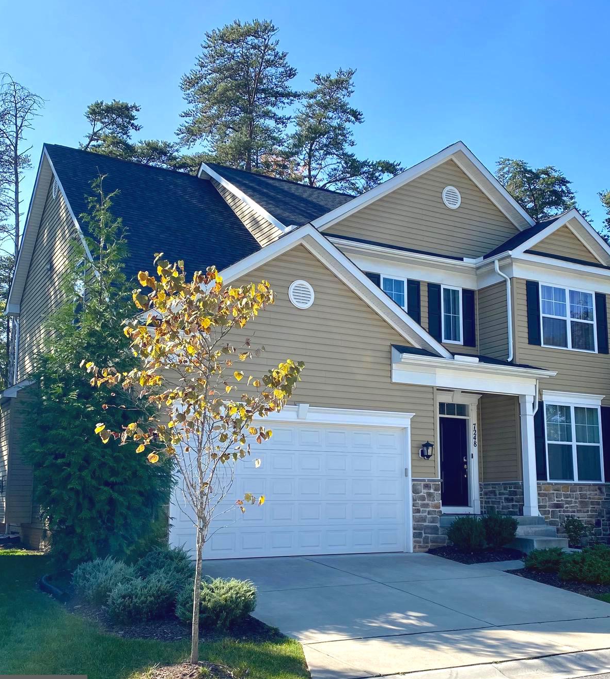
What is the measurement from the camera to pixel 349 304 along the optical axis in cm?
1402

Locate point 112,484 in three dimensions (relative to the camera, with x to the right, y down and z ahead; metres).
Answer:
(-2.53, 1.91, 10.49)

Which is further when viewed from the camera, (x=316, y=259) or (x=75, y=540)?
(x=316, y=259)

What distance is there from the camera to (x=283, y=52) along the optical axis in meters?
36.6

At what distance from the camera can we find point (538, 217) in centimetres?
3895

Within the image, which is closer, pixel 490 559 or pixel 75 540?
pixel 75 540

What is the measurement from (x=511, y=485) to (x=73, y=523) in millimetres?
9911

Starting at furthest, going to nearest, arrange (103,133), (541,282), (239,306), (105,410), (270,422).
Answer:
(103,133) > (541,282) > (270,422) > (105,410) > (239,306)

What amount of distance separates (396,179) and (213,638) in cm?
1229

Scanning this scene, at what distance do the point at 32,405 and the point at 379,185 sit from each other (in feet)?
31.4

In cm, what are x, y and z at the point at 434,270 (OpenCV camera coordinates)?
(297, -158, 1806)

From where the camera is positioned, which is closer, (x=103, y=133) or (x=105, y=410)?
(x=105, y=410)

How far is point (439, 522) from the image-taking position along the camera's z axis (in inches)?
582

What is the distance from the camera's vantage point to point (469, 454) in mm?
17540

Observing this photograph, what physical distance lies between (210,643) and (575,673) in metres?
3.57

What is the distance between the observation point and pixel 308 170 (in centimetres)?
3626

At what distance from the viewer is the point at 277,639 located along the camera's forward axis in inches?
317

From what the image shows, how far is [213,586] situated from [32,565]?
187 inches

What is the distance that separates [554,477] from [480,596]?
734cm

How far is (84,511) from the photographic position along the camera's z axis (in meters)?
10.1

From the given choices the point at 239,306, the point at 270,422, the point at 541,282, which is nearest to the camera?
the point at 239,306

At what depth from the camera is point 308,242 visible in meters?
13.5

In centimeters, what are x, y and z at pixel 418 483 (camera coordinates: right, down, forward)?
(206, 260, 1439)
